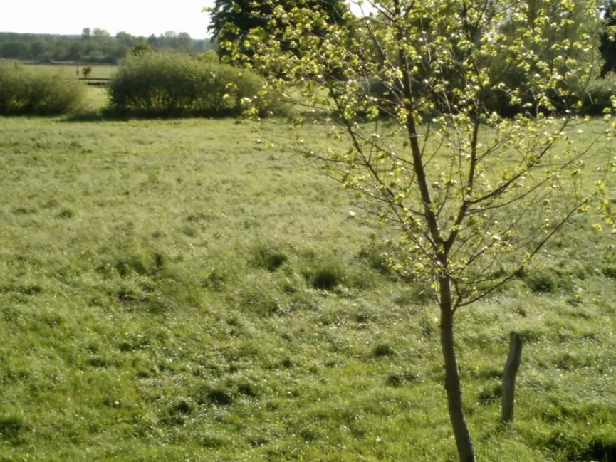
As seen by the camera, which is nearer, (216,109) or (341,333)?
(341,333)

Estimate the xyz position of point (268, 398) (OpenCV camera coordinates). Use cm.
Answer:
(-70, 296, 1321)

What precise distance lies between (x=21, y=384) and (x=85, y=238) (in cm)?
806

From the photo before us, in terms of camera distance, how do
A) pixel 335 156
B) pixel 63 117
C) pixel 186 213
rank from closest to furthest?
1. pixel 335 156
2. pixel 186 213
3. pixel 63 117

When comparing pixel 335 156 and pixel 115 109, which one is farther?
pixel 115 109

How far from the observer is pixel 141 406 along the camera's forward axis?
1304cm

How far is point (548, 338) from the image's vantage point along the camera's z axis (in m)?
15.5

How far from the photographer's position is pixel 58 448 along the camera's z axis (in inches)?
465

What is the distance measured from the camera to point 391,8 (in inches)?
309

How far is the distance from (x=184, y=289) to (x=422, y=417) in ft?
25.5

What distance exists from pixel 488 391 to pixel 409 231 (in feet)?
20.2

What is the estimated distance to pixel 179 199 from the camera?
2600 centimetres

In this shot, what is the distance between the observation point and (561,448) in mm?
10715

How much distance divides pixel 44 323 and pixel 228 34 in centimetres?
955

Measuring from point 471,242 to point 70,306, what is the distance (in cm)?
1122

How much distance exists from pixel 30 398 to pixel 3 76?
143ft

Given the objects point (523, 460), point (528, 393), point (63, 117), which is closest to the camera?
point (523, 460)

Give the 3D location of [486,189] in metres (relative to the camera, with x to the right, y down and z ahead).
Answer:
(1.96, -0.46, 8.09)

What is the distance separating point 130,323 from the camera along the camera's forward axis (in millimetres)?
16197

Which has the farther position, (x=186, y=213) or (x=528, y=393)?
(x=186, y=213)

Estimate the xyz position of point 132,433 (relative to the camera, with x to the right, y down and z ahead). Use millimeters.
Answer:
(-2835, 3295, 12242)

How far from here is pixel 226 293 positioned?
18.0m

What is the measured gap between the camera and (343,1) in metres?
8.16
